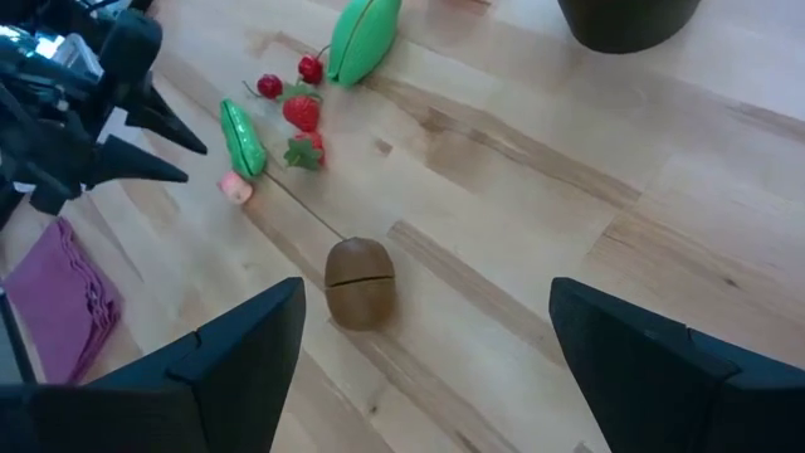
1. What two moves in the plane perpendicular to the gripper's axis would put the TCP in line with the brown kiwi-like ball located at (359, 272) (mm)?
39mm to the left, then 71mm down
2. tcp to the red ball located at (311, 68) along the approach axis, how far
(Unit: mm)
317mm
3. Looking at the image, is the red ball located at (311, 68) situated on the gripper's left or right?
left
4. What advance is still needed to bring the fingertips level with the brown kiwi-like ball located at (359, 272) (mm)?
150mm
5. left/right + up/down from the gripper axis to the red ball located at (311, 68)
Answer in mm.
96mm to the left, then 58mm up
